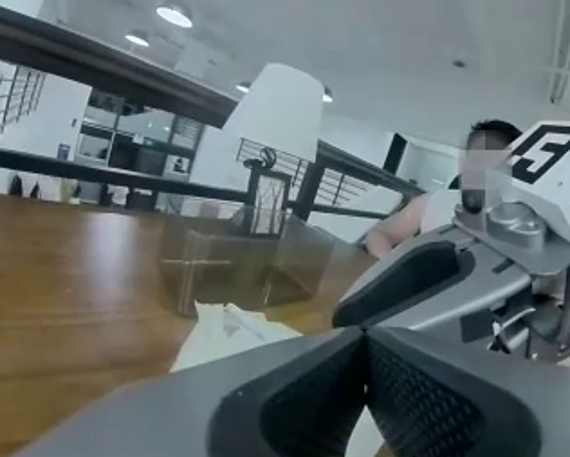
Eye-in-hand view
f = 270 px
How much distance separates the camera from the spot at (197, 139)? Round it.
Roughly 22 ft

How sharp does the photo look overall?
The photo is rather soft and blurry, with little fine detail.

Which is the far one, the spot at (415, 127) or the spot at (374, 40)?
The spot at (415, 127)

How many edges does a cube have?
12 edges

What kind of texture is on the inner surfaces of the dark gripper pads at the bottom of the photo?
Small raised bumps

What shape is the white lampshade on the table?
A tapered cone with a flat top

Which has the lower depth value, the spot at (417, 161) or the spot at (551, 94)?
The spot at (551, 94)

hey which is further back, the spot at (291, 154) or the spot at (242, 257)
The spot at (291, 154)

